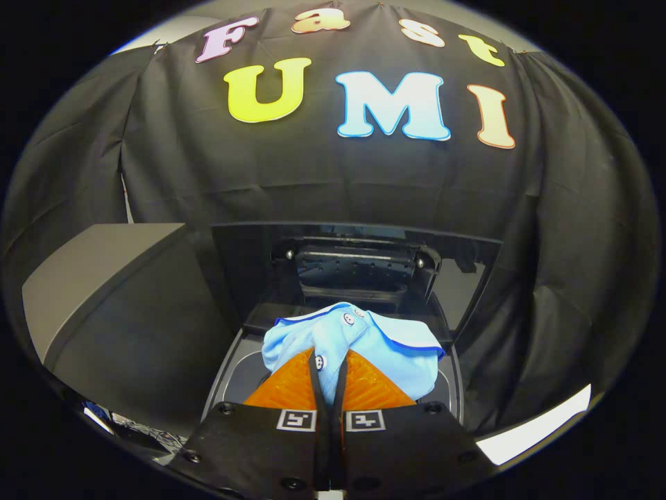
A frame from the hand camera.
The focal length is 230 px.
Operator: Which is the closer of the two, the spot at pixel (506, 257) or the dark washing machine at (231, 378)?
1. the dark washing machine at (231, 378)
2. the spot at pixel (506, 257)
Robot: 1
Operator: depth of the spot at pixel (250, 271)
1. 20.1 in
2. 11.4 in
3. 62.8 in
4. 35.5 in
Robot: 2
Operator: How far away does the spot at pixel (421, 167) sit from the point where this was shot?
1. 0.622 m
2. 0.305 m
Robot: 1
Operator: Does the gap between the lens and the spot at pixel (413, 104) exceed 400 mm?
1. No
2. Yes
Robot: 2
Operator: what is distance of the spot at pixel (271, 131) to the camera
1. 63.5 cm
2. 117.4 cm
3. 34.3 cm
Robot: 1
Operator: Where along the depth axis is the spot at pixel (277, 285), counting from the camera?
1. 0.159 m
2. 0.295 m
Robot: 2
